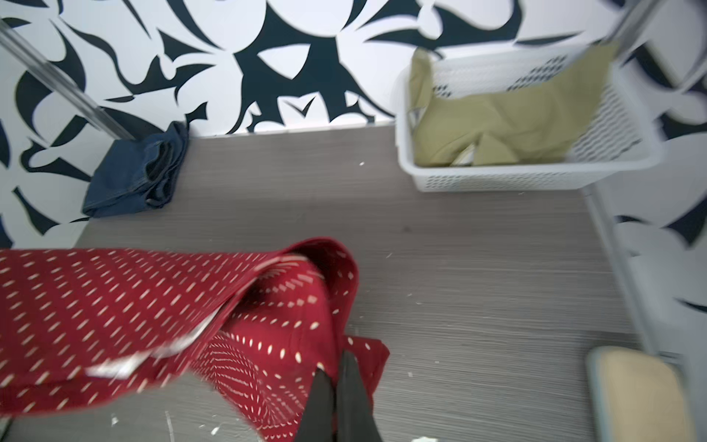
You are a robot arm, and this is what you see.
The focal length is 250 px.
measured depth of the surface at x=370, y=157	55.7 cm
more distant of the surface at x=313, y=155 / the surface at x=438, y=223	the surface at x=313, y=155
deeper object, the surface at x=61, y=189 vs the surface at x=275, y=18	the surface at x=61, y=189
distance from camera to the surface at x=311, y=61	53.0 cm
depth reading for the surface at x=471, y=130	44.9 cm
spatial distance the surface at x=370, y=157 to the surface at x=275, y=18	30.8 cm
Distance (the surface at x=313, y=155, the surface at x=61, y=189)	66.9 cm
